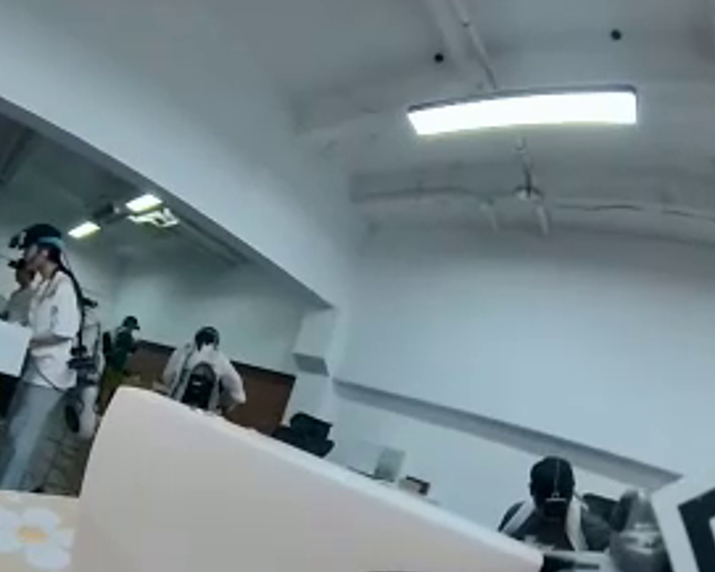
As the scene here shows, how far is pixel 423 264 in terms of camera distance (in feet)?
12.306

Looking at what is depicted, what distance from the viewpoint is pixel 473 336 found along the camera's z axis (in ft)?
10.688

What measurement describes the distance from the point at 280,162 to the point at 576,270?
237.7 cm

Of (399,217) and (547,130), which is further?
(399,217)

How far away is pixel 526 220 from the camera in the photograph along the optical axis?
11.319 feet

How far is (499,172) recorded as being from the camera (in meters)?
3.315

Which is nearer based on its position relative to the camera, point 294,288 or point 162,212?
point 294,288

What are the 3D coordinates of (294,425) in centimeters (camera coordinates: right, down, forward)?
(-43.4, 100.3, 276.2)

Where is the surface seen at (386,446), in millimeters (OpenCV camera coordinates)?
(264, 1207, 2951)

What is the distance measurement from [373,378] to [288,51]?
2.629m

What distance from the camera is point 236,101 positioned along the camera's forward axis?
9.450ft

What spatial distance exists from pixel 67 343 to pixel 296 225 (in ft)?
6.762

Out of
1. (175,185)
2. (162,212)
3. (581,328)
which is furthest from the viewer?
(162,212)

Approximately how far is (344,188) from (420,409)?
209.5 cm

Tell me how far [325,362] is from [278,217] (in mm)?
1334

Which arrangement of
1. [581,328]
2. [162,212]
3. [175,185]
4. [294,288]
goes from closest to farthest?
[175,185] → [581,328] → [294,288] → [162,212]

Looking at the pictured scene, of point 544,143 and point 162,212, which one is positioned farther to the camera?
point 162,212

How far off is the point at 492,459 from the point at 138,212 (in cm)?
438.8

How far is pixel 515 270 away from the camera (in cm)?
335.0

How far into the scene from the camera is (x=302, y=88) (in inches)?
126.76

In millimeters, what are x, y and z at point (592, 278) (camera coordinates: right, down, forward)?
(1760, -138, 3059)

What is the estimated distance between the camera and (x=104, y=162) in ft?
7.115

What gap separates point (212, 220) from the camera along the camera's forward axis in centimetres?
269.4
